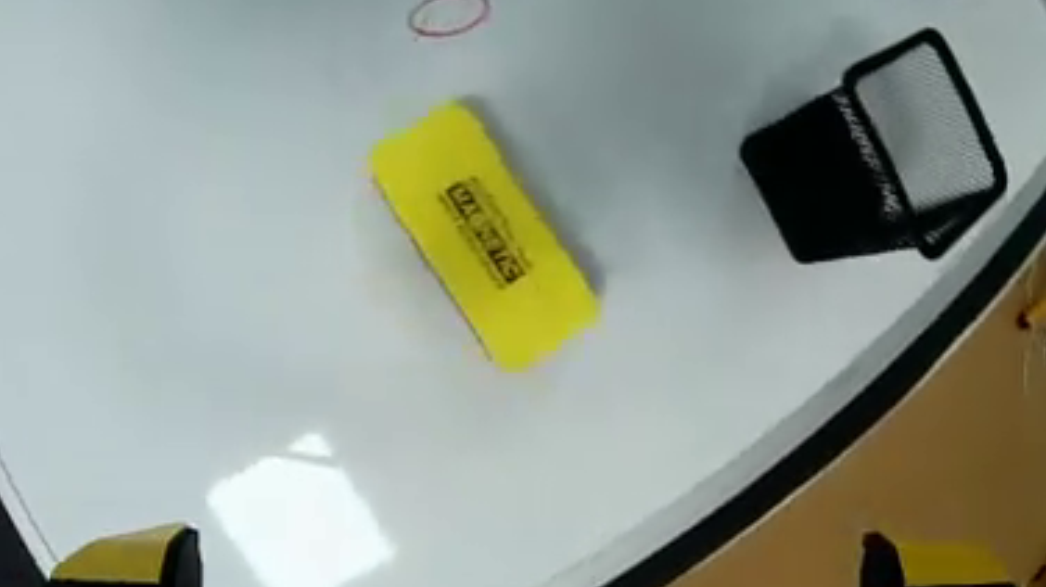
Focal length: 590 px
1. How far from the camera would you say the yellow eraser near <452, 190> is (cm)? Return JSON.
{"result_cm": 23}
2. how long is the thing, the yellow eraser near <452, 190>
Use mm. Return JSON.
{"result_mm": 109}
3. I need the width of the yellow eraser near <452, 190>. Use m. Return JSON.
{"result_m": 0.05}
